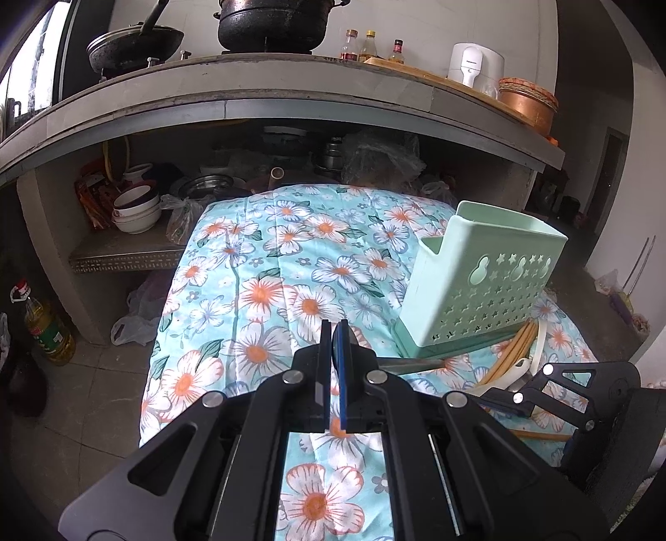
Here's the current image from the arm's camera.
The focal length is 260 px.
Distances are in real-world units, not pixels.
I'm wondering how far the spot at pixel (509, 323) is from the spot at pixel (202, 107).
About 57.1 centimeters, straight-line.
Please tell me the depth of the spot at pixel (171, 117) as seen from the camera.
Depth: 33.7 centimeters.
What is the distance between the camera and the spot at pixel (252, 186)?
Its depth is about 66.8 centimeters.
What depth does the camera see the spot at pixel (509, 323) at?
That's 24.6 centimeters.
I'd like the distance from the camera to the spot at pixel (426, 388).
20.3 centimeters, roughly.
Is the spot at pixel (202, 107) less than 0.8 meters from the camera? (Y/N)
Y
